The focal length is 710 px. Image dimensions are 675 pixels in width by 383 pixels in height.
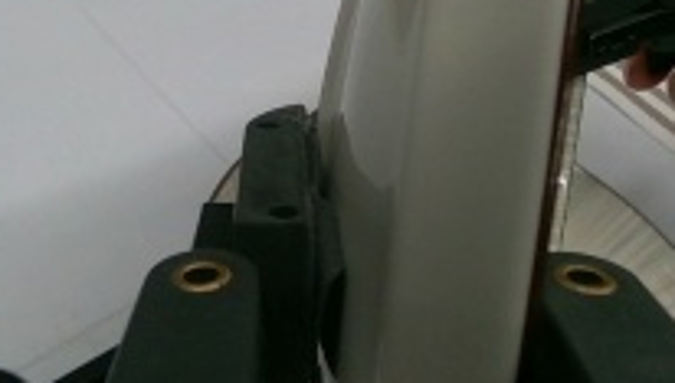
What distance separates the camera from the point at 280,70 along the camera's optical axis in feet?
1.056

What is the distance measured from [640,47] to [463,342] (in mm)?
170

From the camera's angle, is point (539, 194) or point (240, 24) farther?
point (240, 24)

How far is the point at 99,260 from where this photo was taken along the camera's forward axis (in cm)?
22.7

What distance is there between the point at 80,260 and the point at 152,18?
0.137 m

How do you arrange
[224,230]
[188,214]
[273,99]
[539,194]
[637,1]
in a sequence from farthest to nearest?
[273,99], [188,214], [637,1], [224,230], [539,194]

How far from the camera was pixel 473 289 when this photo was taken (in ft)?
0.218

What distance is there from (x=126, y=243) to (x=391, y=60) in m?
0.184

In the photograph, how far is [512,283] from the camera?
0.218 ft

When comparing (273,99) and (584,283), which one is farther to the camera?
(273,99)

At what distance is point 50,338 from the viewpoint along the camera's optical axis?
20.5 centimetres

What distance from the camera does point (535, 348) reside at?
0.245 ft

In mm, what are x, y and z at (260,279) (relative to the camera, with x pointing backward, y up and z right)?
(-82, -10, -9)

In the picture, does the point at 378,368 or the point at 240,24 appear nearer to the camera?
the point at 378,368

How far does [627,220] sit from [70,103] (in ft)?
0.696

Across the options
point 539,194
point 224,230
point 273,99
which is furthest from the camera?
point 273,99

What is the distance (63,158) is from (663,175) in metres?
0.287

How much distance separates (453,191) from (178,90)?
0.243 m

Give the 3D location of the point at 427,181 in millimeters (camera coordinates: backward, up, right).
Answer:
(-65, 1, 8)

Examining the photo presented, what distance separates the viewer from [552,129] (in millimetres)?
65

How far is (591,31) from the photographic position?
204 millimetres

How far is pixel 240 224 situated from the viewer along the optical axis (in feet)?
0.268

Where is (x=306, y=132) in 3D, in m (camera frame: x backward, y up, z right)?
(-0.116, 0.010, -0.005)
